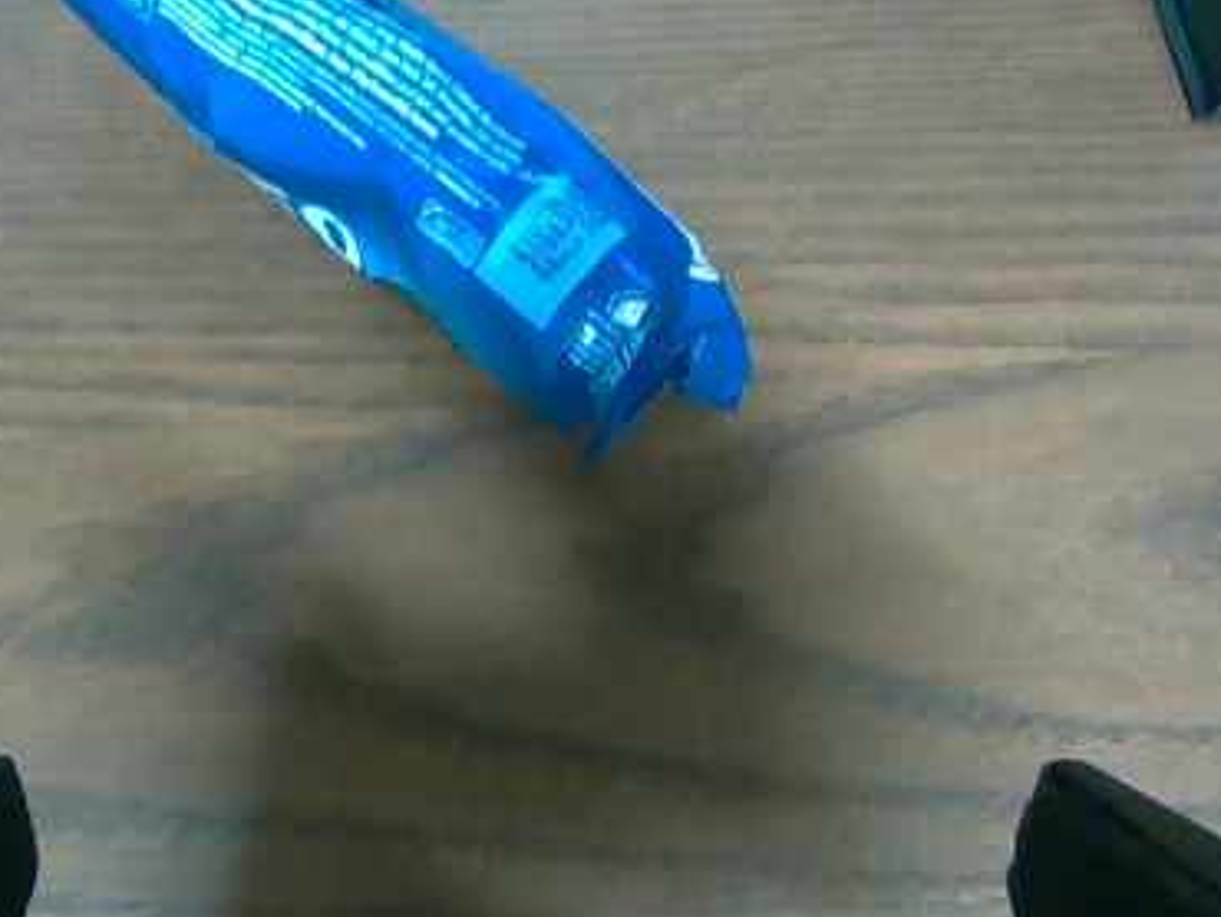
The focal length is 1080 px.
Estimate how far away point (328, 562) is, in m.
0.20
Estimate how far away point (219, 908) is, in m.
0.18
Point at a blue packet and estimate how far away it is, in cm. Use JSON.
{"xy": [427, 166], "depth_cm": 19.0}
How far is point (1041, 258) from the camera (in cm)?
22.4
